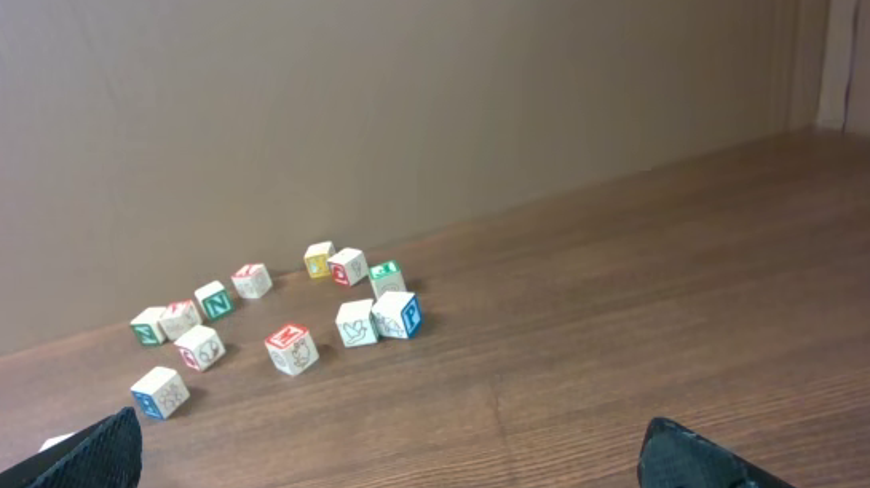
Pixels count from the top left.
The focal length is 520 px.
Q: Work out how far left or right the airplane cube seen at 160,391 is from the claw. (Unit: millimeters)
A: 196 to the left
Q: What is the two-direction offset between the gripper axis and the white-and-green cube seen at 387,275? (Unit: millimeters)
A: 7 to the left, 157 down
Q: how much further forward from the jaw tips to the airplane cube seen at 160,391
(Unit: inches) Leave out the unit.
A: 10.7
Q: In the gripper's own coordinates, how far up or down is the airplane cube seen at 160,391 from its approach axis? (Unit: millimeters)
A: 215 down
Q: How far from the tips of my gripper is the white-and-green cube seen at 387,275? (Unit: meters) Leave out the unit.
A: 0.407
